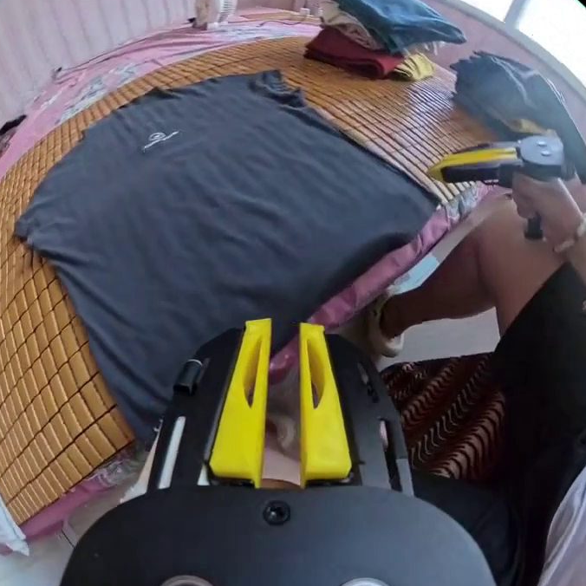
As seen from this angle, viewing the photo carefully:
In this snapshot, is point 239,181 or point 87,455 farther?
point 239,181

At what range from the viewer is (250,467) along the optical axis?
5.5 centimetres

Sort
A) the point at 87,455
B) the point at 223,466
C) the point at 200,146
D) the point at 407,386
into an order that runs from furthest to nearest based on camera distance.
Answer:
the point at 407,386 → the point at 200,146 → the point at 87,455 → the point at 223,466

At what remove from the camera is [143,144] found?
0.373 meters

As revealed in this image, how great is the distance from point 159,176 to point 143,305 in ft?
0.723

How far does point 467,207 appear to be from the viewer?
0.418 m

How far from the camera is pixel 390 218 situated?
0.333 meters

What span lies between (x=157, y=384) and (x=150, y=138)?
1.483 feet

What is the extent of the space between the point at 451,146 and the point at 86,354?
76.7 cm

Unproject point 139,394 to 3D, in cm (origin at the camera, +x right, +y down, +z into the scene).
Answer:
(-17.2, 11.0, 22.4)

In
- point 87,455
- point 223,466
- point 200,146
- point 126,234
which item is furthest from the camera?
point 200,146

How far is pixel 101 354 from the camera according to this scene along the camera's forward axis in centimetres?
23.2

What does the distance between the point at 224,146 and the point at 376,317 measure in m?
0.672

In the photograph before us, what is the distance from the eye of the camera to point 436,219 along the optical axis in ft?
1.210

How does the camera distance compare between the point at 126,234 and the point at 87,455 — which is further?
the point at 126,234

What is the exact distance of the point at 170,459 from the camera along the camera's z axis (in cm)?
5.4

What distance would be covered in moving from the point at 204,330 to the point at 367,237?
9.35 inches

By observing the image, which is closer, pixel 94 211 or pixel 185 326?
pixel 185 326

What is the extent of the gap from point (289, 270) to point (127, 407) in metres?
0.248

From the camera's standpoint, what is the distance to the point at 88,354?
0.232m

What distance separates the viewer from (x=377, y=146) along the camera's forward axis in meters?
0.393

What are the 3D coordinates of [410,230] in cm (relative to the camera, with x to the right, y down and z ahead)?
(17.2, -9.5, 33.4)

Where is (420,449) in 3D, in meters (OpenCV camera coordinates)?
(0.208, 0.242, 0.307)
